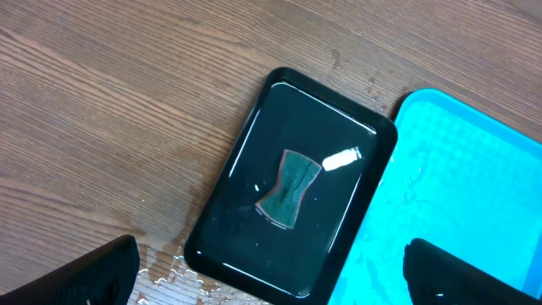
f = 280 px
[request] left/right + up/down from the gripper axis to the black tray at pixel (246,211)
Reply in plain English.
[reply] The in-plane displacement from the gripper axis to the black tray at pixel (246,211) amounts to 3.5cm to the left and 15.7cm down.
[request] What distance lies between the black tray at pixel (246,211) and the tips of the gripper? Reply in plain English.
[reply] From the end effector fingertips to the black tray at pixel (246,211) it is 27.5cm.
